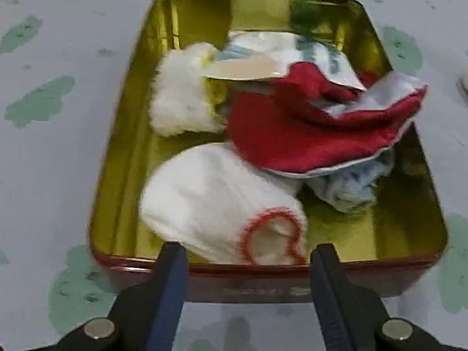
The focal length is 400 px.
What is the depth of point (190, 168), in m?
0.218
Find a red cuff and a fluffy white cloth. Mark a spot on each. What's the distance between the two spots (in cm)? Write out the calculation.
Red cuff: pixel (222, 205), depth ≈ 19.3 cm
Fluffy white cloth: pixel (180, 95), depth ≈ 24.6 cm
Offset across the image ≈ 6.8 cm
Depth offset = 24.6 - 19.3 = 5.3 cm
Straight-line distance = √(offset across the image² + depth offset²) = √(6.8² + 5.3²) = 8.6 cm
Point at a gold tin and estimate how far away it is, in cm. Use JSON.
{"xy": [410, 153], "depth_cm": 21.9}
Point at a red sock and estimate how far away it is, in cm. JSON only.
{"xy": [300, 133], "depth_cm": 20.0}
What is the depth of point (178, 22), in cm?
33.3
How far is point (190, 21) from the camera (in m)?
0.334
